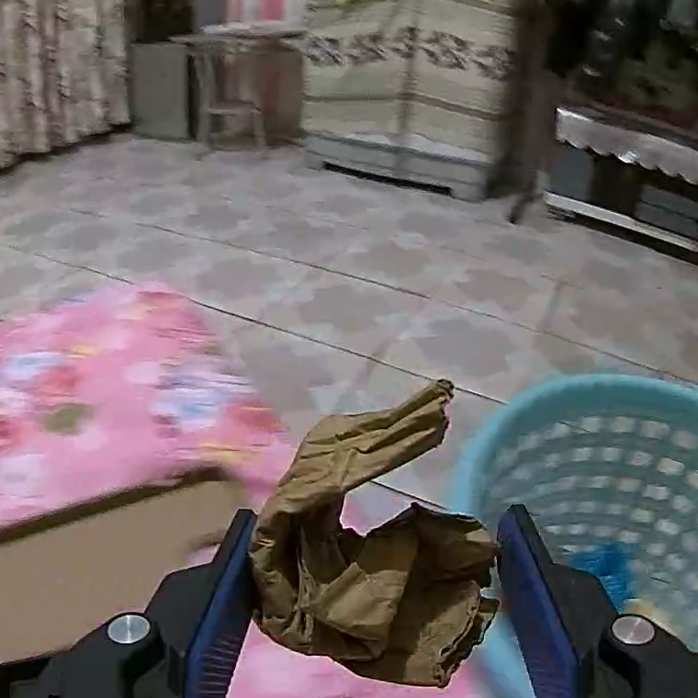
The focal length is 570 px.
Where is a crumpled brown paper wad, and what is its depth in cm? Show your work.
Location: (370, 570)
Endpoints: (252, 543), (488, 532)
Apparent size = √((488 − 252)² + (543 − 532)²) = 236 px
Actual size ≈ 4.8 cm
Distance from the camera = focal length × actual size / apparent size = 570 × 4.8 / 236 = 11.6 cm
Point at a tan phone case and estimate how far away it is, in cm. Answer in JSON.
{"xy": [85, 570], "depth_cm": 22.0}
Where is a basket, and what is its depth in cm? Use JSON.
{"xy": [655, 478], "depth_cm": 34.8}
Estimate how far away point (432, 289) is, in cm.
142.5
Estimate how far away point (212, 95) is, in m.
2.30
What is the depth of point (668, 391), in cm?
31.9
